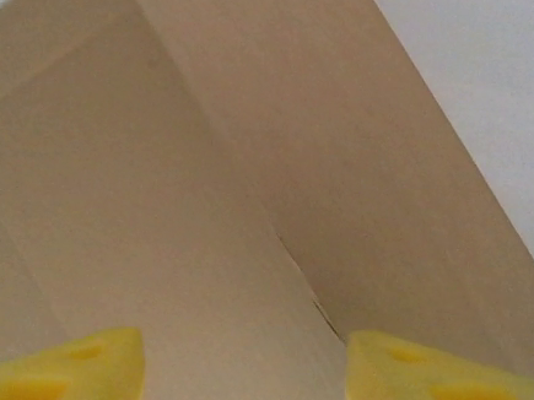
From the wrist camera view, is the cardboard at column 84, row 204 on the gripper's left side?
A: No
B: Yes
B
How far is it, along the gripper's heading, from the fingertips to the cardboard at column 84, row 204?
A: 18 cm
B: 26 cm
A
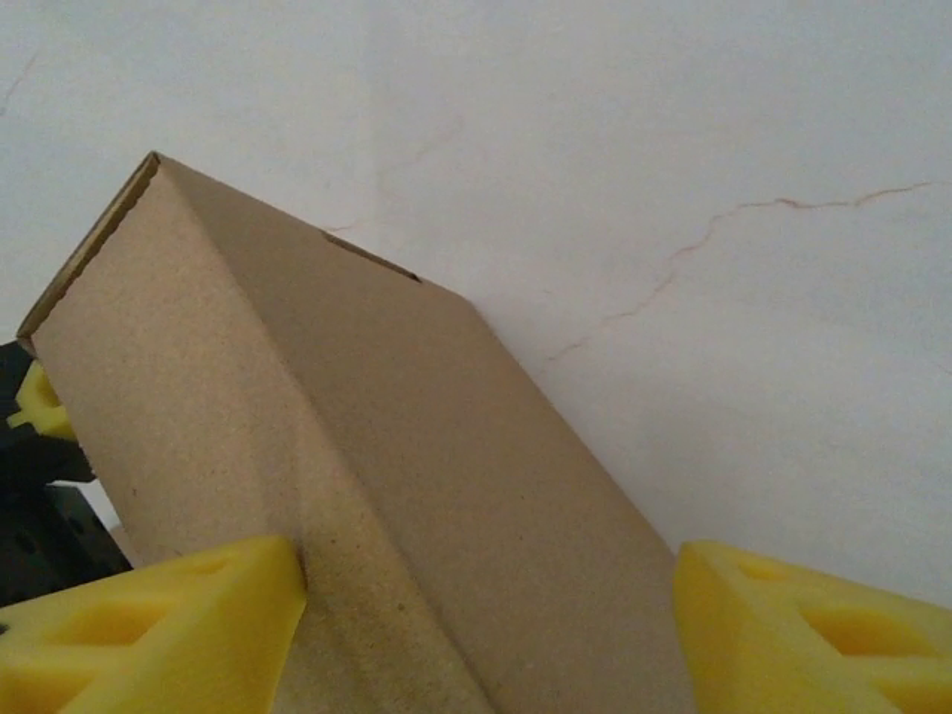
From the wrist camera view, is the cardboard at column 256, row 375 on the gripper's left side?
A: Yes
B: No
A
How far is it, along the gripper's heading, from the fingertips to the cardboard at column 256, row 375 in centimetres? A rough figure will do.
2 cm
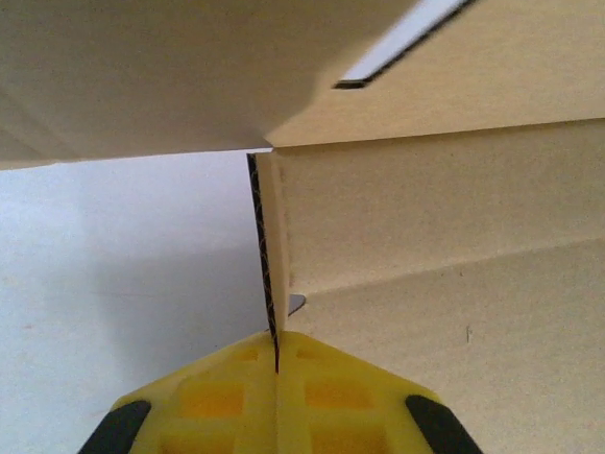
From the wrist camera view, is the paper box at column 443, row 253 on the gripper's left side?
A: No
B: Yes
A
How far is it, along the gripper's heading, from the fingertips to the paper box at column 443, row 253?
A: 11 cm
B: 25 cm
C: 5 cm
C
